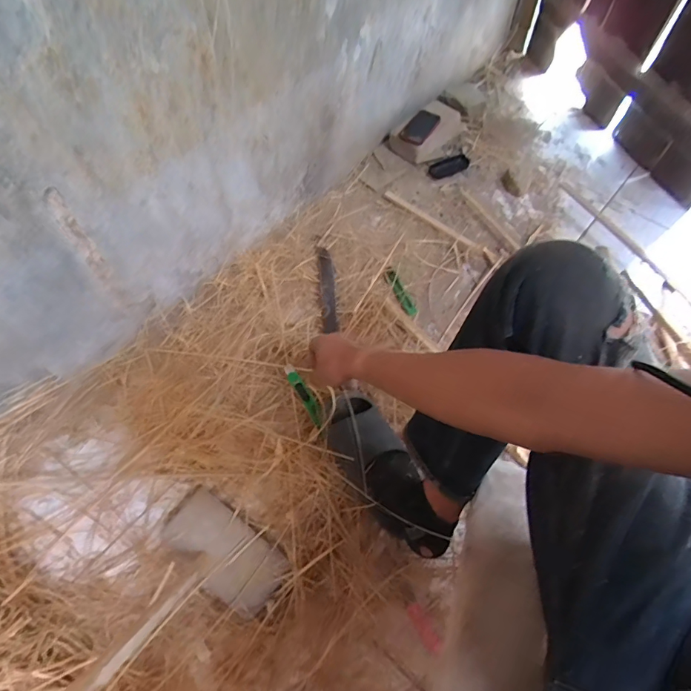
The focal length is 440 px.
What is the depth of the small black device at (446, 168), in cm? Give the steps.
Edges: (427, 174), (469, 159)
Real size parallel to the image plane ≈ 12.4 cm
Size in the image = √((469 - 427)² + (174 - 159)²) = 45 px
Distance from the camera = focal length · real size / size in the image = 440 · 12.4 / 45 = 121.2 cm
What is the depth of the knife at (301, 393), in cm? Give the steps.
Edges: (286, 365), (322, 425)
Real size parallel to the image plane ≈ 13.4 cm
Size in the image = √((322 - 286)² + (425 - 365)²) = 70 px
Distance from the camera = focal length · real size / size in the image = 440 · 13.4 / 70 = 84.2 cm
